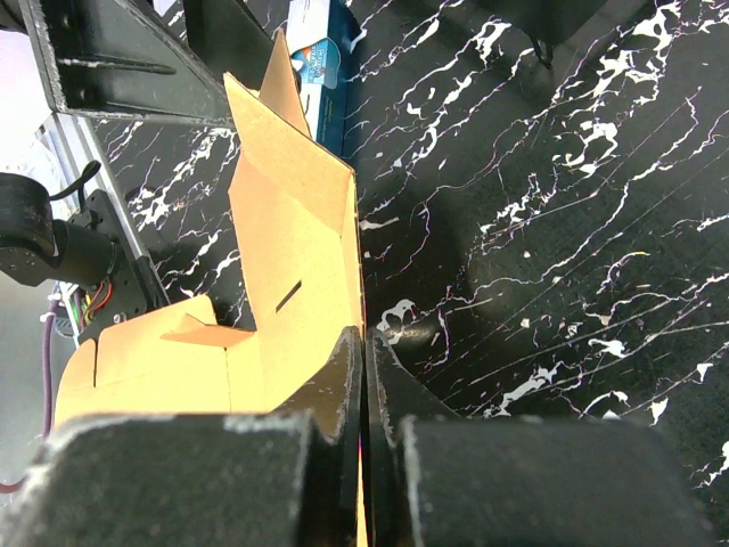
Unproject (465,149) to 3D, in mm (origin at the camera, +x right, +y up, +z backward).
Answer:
(77, 102, -355)

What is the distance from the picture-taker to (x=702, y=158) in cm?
28.3

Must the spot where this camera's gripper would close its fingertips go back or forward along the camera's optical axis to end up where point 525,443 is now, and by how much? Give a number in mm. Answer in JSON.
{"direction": "back", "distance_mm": 117}

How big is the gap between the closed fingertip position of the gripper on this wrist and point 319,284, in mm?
89

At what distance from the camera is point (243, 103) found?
0.165 m

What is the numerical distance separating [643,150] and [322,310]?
9.55 inches

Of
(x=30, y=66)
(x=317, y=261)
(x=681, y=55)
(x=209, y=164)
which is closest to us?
(x=317, y=261)

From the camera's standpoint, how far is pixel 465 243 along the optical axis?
0.337m

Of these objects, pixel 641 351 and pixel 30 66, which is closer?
pixel 641 351

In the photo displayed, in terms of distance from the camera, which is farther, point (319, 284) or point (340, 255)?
point (319, 284)

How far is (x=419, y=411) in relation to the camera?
80 mm

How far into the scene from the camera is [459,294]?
1.083 feet

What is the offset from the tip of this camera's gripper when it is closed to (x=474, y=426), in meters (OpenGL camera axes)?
(0.010, 0.008, 0.116)

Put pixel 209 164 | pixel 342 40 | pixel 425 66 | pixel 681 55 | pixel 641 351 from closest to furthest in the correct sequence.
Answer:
pixel 641 351
pixel 681 55
pixel 425 66
pixel 342 40
pixel 209 164

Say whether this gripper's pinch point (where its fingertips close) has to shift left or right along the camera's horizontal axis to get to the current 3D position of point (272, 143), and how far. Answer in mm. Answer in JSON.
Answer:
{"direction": "left", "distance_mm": 35}

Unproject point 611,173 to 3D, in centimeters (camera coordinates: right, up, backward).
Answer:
(16.6, 7.2, -30.4)

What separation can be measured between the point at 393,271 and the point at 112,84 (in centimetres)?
22.2

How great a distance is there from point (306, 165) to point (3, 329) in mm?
614

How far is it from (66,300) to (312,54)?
0.408 meters

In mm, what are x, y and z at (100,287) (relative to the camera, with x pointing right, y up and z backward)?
(-293, -10, -483)

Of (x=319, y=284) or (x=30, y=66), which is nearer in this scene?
(x=319, y=284)

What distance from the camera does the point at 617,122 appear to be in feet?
1.018

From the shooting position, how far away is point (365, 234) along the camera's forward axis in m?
0.375

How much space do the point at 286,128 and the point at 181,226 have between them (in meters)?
0.361

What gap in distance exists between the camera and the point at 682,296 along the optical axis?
27.0 cm

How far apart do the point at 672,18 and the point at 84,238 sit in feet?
1.811

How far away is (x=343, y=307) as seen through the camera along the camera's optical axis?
21.0cm
